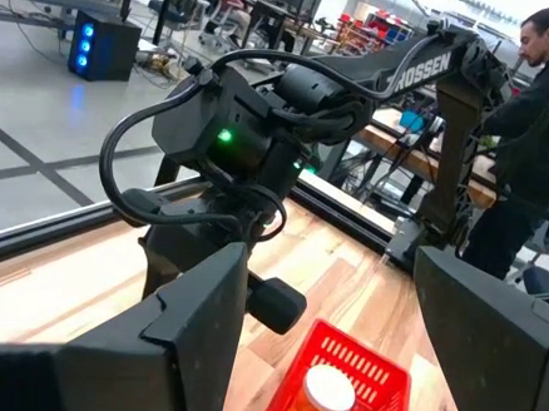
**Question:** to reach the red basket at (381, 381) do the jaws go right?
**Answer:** yes

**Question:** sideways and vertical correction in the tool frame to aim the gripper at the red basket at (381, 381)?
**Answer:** 7.4 centimetres to the right, then 26.8 centimetres down

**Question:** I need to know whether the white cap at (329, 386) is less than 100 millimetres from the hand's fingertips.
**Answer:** no

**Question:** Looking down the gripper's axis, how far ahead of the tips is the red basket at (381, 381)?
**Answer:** 23.3 centimetres

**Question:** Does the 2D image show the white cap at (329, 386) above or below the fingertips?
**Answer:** below

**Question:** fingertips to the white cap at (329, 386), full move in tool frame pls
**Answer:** 1.4 centimetres to the right, then 21.6 centimetres down, then 17.3 centimetres forward

